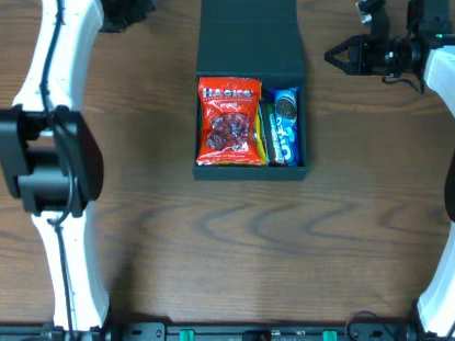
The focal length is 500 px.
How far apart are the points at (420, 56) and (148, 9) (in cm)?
41.7
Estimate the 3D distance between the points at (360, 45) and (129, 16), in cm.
37.2
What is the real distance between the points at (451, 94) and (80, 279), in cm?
51.6
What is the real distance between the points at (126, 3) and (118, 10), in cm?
1.9
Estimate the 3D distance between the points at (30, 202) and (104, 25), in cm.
35.3
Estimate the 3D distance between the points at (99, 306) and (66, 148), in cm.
26.5
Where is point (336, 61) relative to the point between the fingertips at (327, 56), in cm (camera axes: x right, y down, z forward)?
1.2, 1.3, -2.1
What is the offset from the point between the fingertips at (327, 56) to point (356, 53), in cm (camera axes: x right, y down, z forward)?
3.9, 0.6, -6.7
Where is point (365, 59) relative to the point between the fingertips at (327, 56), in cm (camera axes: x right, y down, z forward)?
4.8, 2.1, -9.0
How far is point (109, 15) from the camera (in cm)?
75.4
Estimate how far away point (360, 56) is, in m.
0.810
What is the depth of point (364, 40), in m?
0.811
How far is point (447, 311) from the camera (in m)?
0.636
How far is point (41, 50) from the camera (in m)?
0.557
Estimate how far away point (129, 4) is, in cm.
77.2
